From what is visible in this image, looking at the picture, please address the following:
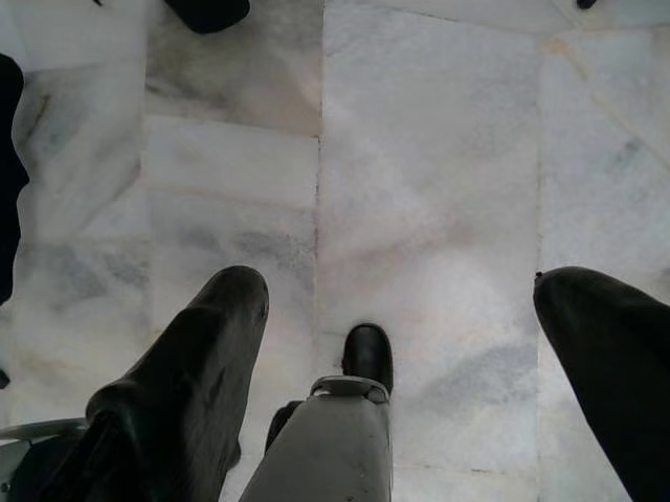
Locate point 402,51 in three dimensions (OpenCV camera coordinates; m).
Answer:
(0.103, -0.301, 0.650)

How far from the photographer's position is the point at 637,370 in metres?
0.069

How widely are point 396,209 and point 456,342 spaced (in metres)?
0.216

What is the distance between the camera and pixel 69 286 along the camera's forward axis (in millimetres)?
732

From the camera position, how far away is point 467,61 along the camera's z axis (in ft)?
2.083

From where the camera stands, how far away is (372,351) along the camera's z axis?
608 millimetres

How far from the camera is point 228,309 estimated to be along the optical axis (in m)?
0.080

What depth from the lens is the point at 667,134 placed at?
0.593 metres

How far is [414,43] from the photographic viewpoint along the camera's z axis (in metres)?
0.648

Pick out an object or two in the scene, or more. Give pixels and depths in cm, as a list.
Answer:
- marble floor (440, 188): 63.3 cm

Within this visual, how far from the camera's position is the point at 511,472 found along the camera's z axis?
604 millimetres

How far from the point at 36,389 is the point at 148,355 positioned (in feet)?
2.825

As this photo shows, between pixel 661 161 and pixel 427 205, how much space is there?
33.0cm

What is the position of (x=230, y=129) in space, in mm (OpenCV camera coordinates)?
(-172, -193, 692)

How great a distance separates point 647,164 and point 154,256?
30.14 inches
